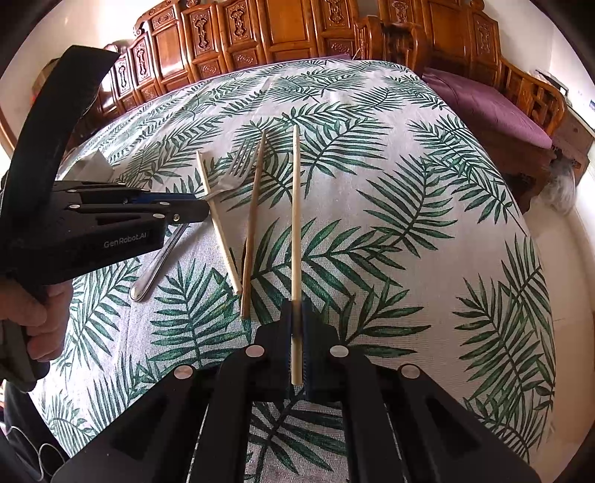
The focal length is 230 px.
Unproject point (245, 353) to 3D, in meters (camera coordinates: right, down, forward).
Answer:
(-0.018, 0.037, 0.076)

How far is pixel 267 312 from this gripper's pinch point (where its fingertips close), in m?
0.02

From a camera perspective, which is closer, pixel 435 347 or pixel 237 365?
pixel 237 365

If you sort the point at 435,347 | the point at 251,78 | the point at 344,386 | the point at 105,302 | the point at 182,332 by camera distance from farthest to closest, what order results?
1. the point at 251,78
2. the point at 105,302
3. the point at 182,332
4. the point at 435,347
5. the point at 344,386

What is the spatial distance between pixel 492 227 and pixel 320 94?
29.4 cm

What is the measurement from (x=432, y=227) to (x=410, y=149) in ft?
0.32

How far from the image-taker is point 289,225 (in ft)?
0.53

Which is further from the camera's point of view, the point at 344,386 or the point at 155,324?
the point at 155,324

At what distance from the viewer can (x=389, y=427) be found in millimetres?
42

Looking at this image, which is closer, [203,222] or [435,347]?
[435,347]

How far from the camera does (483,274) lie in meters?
0.12

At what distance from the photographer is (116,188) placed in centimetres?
13.4

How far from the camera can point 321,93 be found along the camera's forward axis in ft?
0.95

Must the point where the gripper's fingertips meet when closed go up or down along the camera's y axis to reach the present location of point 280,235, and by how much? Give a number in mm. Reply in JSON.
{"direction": "up", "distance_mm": 47}

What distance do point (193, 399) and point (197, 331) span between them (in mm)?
81

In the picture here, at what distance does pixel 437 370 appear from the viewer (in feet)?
0.32

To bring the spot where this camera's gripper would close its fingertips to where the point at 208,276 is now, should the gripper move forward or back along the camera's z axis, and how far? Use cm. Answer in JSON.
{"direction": "forward", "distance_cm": 2.1}

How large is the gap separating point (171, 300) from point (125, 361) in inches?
2.61

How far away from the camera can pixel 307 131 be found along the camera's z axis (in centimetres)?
22.7

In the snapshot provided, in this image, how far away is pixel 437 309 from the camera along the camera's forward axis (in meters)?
0.12

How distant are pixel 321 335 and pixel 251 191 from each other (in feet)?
0.45

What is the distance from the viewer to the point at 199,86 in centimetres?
44.5

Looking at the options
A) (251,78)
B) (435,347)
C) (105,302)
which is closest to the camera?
(435,347)

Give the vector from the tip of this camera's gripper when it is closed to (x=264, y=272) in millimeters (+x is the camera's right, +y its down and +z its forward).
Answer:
(-21, -23, 17)

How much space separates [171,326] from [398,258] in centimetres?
15.8

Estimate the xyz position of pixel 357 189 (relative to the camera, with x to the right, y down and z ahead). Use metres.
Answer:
(0.048, -0.049, 0.172)

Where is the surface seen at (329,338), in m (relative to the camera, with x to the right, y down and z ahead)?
(0.014, 0.036, 0.089)
